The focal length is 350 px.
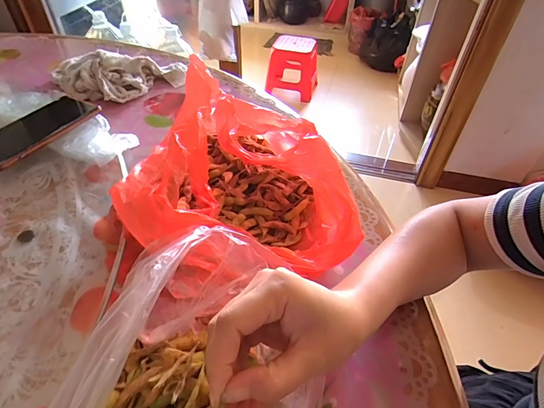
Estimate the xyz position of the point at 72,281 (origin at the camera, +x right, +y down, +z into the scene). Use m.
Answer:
(-0.195, 0.076, 0.338)

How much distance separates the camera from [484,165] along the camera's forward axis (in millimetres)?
1468

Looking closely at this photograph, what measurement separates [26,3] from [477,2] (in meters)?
1.863

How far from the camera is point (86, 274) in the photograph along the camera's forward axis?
342 millimetres

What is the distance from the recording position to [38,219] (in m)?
0.396

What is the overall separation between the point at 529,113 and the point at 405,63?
919 mm

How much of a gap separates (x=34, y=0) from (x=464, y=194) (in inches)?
82.59

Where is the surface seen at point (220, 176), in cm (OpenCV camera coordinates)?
(-6.3, -3.4, 42.3)

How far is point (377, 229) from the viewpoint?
41.3 centimetres

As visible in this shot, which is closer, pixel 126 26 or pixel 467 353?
pixel 467 353

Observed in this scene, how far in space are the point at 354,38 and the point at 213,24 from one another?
160.5 cm

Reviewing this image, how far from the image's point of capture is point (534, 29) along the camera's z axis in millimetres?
1084

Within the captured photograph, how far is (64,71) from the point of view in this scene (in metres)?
0.621

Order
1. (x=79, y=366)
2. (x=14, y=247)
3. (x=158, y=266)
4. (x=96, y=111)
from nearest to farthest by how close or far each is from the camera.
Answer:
(x=79, y=366) → (x=158, y=266) → (x=14, y=247) → (x=96, y=111)

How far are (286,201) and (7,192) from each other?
337 mm

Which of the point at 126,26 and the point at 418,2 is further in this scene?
the point at 418,2

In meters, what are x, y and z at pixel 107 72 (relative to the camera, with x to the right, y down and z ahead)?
(-0.278, -0.223, 0.587)

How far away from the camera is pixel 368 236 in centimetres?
40.7

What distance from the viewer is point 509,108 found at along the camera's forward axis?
127.2cm

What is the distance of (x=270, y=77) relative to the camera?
2.222 metres

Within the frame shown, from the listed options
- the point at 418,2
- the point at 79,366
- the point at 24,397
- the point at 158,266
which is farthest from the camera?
the point at 418,2

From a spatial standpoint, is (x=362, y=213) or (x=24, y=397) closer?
(x=24, y=397)

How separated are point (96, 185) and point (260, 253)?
10.38 inches
